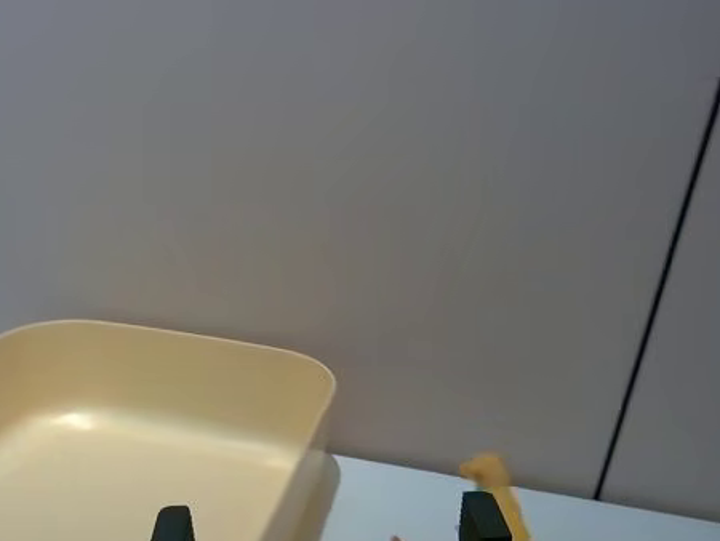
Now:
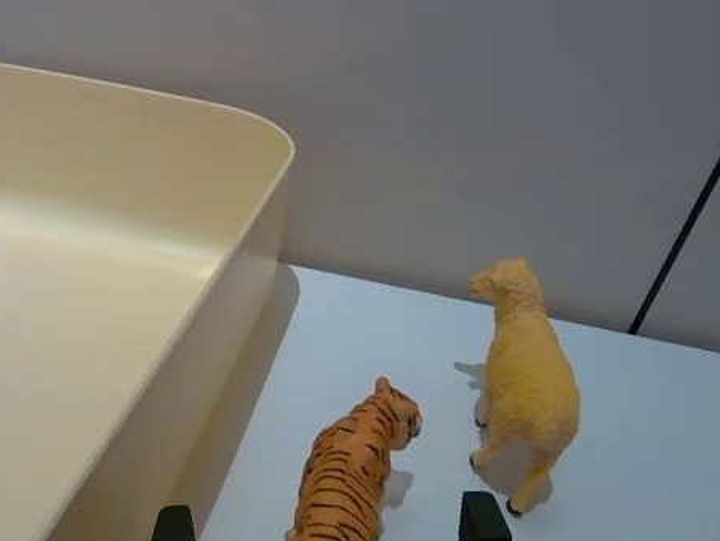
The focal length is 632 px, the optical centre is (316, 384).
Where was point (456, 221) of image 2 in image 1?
[453, 421]
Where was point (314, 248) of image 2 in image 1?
[350, 441]
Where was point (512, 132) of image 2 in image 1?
[485, 361]
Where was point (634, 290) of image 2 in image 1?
[591, 467]
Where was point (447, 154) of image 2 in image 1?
[441, 376]
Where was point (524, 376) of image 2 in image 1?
hidden
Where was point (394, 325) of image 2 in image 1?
[410, 498]
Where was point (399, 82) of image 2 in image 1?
[405, 332]
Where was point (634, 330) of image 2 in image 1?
[596, 497]
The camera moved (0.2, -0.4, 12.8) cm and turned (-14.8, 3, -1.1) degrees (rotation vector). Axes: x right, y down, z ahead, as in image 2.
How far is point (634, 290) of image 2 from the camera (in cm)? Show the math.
Match in image 1: (591, 467)
Lens distortion: small
With the camera's turn undone = (591, 467) rotated by (14.8, -3, 1.1) degrees = (552, 308)
Parallax in x = 552 − 634 = -82 px
Pixels from centre = 552 − 316 = 236 px
Depth = (focal length × move right − pixels from centre × move ahead) / parallax = (632 × 0.2 − 236 × 12.8) / (-82) = (126.4 − 3020.8) / (-82) = -2894.4 / (-82) = 35.3 cm
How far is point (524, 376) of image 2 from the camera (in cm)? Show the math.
Match in image 1: hidden, so can't triangulate
Estimated depth ≈ 22.9 cm
